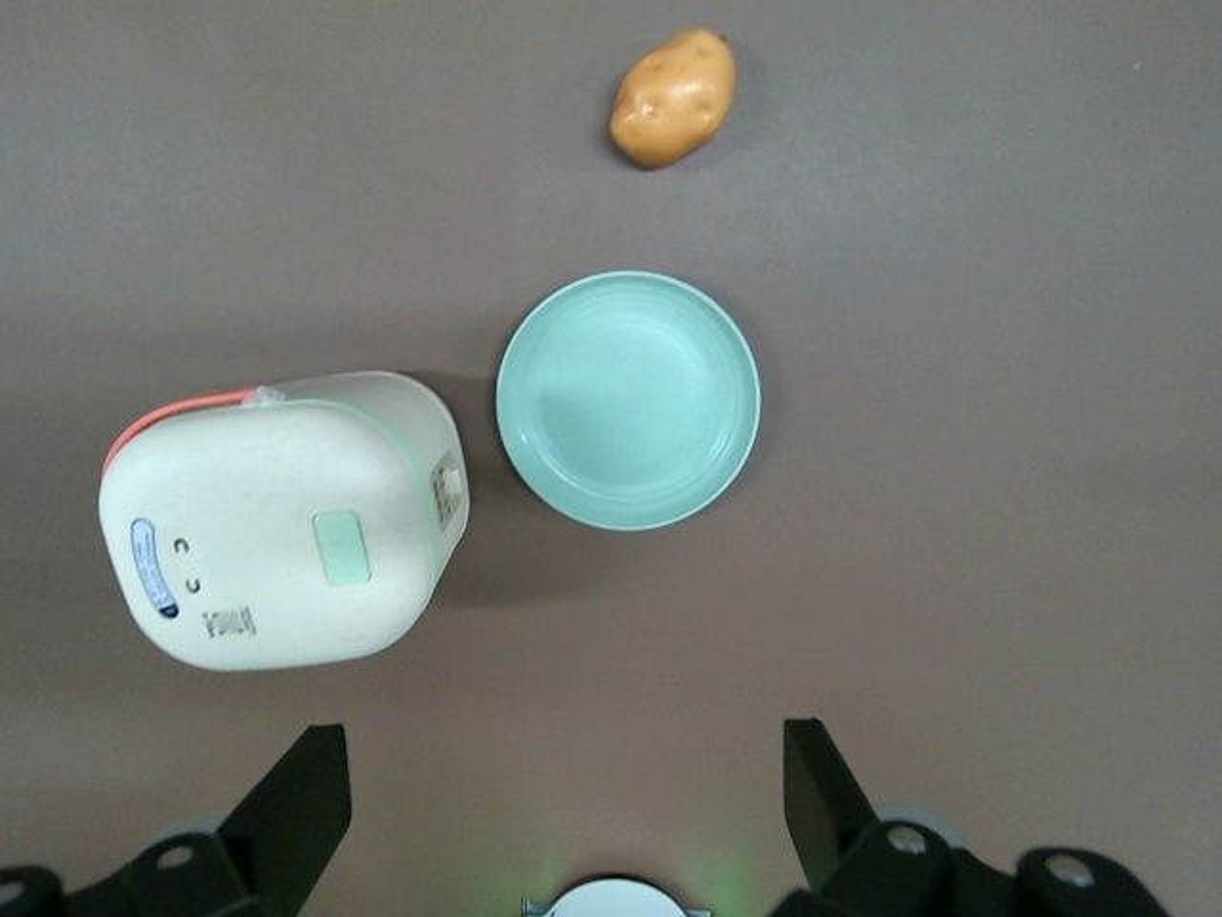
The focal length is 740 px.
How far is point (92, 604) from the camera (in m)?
0.641
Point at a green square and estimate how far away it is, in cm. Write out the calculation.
Position in the image: (344, 547)
Edges: (333, 511), (351, 586)
Apparent size = √((351 − 333)² + (586 − 511)²) = 77 px
Physical size ≈ 4.5 cm
Depth = focal length × physical size / apparent size = 740 × 4.5 / 77 = 43.2 cm
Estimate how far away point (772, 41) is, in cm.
50.8
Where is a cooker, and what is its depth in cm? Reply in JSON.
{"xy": [287, 520], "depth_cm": 41.5}
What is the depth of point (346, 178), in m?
0.540
